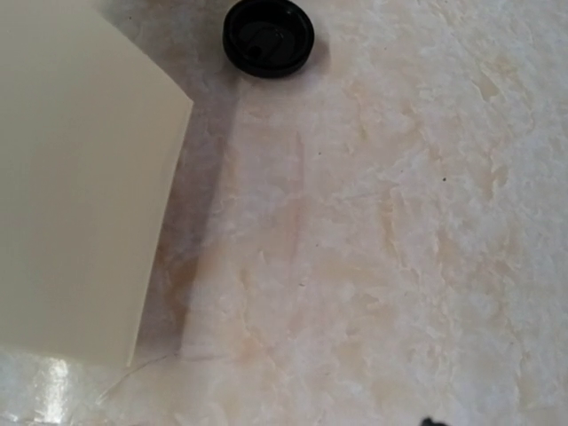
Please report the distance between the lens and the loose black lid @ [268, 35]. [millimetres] Approximately 443 mm.
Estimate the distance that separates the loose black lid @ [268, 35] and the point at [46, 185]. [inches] I'd say 11.4 in.
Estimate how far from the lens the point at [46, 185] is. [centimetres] Its depth is about 23.6 cm.
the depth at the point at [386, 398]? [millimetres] Estimated at 336 mm.
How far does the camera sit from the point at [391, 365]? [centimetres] Depth: 34.7 cm.
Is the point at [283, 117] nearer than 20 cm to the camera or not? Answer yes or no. No.
